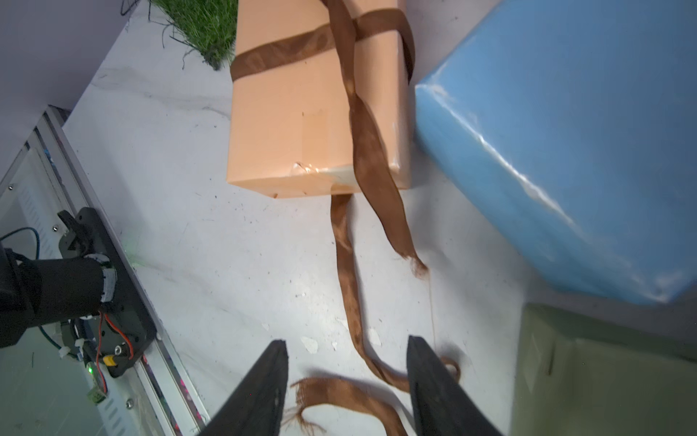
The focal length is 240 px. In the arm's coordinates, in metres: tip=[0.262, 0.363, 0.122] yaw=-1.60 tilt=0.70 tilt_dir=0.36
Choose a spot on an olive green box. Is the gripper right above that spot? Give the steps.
Olive green box: pixel (603, 370)
Spot straight below the gripper: (385, 304)
Gap right in the picture: about 0.100 m
Gap up in the picture: about -0.009 m
Picture right, in the arm's axes = (cos(yaw), sin(yaw)) = (cos(-1.60), sin(-1.60)) = (-0.029, -1.000)
Picture up, in the arm's axes = (-sin(yaw), cos(yaw)) = (1.000, -0.029)
Move = gap right * picture right + gap up * picture up = 0.100 * (-0.029, -1.000) + (-0.009) * (1.000, -0.029) = (-0.012, -0.100) m
New position = tip + move = (0.262, 0.363) + (-0.012, -0.100) = (0.250, 0.263) m
Distance to move = sqrt((-0.012)^2 + (-0.100)^2) = 0.101 m
Lined up (within 0.02 m)? 0.101 >= 0.02, so no
